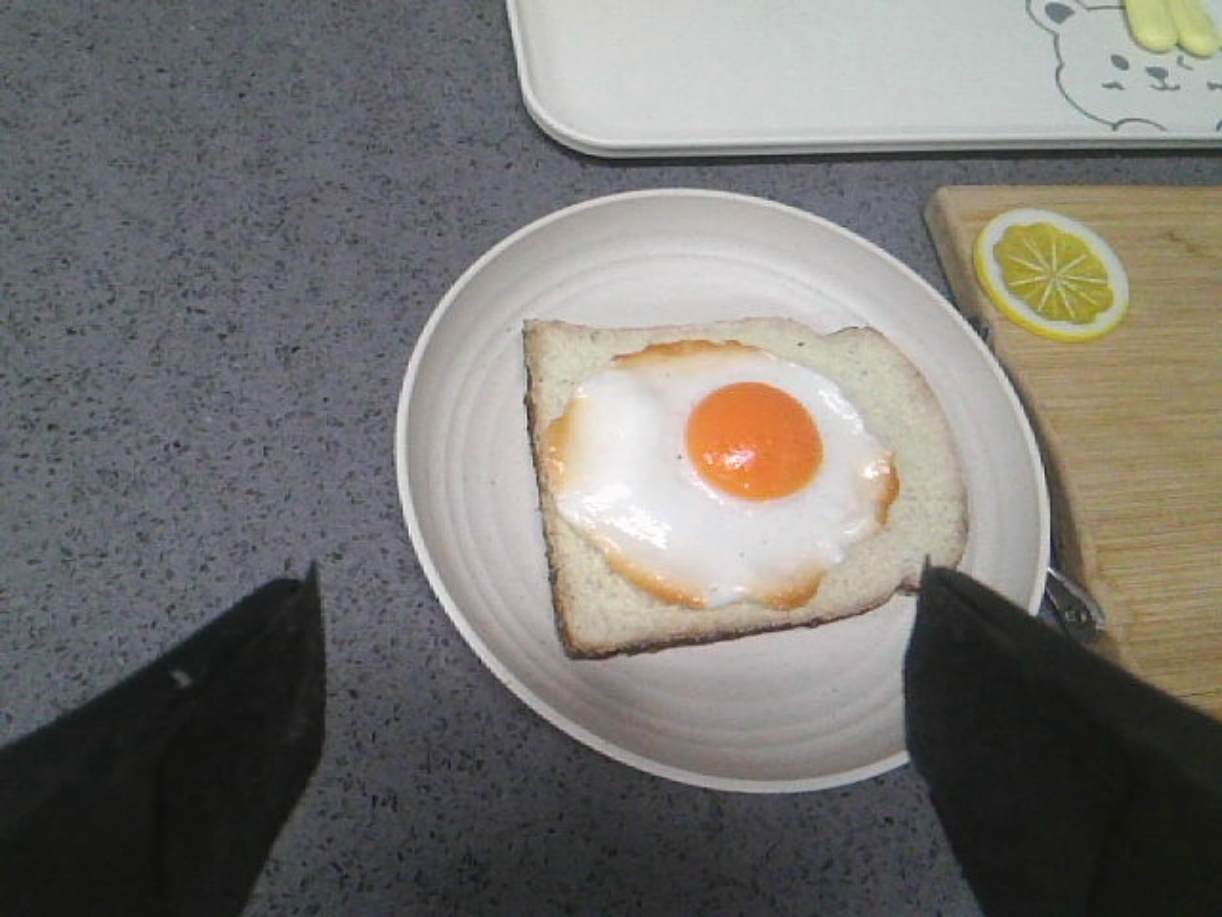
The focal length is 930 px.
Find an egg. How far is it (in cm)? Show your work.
Position in the image: (722, 472)
Opposite edges: (611, 365), (823, 572)
Size in the image = √((823 - 611)² + (572 - 365)²) = 296 px
Real size ≈ 8.9 cm
Distance = focal length · real size / size in the image = 930 · 8.9 / 296 = 28.0 cm
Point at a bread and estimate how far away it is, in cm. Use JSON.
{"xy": [608, 616], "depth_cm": 26.1}
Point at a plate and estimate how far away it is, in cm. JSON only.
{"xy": [791, 711], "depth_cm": 26.8}
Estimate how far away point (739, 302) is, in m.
0.337
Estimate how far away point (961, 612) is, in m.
0.093
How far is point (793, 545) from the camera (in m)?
0.274
